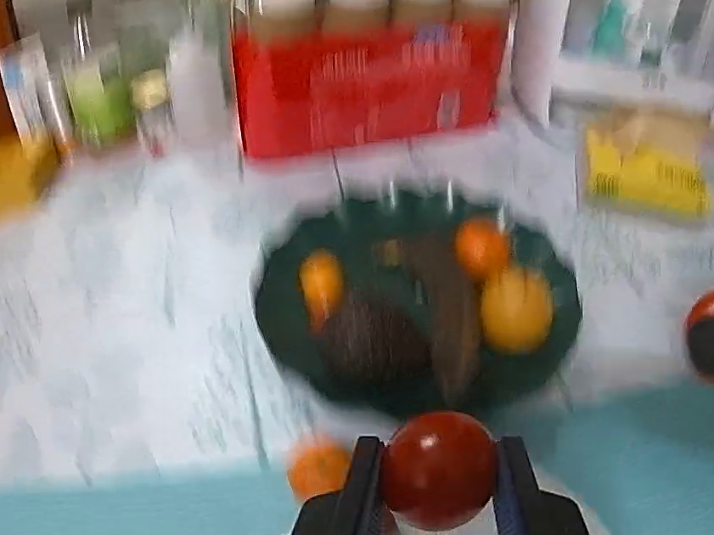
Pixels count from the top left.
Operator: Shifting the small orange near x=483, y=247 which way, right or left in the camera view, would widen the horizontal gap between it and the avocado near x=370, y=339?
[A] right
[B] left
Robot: A
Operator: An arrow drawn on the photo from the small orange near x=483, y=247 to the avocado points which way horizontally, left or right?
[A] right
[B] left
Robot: B
